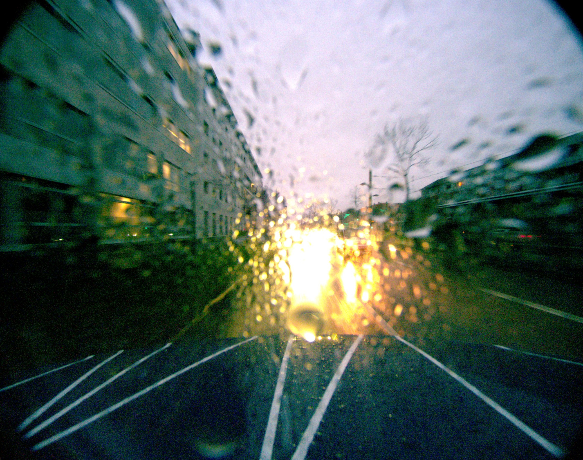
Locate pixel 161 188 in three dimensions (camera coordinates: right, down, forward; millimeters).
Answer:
(-9758, -3242, 15227)

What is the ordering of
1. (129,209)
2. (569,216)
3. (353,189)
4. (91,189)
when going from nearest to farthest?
(91,189) → (129,209) → (353,189) → (569,216)

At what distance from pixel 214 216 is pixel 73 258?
19474mm

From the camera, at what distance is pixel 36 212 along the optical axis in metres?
9.87

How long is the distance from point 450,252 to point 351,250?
4880 mm

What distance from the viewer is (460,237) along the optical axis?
968 cm

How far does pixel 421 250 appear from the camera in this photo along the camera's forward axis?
41.0ft

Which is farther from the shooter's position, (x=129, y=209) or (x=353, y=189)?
(x=353, y=189)

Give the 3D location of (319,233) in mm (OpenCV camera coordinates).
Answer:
(4472, 202, 34074)

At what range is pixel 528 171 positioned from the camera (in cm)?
3667

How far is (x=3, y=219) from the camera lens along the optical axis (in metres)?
7.09

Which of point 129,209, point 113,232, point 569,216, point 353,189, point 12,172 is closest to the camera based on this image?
point 12,172

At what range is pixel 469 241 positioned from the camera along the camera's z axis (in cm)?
959

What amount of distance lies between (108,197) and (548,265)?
1912cm

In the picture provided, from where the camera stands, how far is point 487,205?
8872 mm

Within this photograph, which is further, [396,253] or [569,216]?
[569,216]

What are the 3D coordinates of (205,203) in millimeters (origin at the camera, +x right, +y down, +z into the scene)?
(-10000, -3354, 23626)

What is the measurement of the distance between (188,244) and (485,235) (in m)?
28.4

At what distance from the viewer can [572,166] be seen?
31.5m

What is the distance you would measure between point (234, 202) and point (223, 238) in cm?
1273

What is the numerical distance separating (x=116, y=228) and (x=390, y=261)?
1491 centimetres

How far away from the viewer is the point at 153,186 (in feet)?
47.9

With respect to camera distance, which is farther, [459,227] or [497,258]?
[459,227]
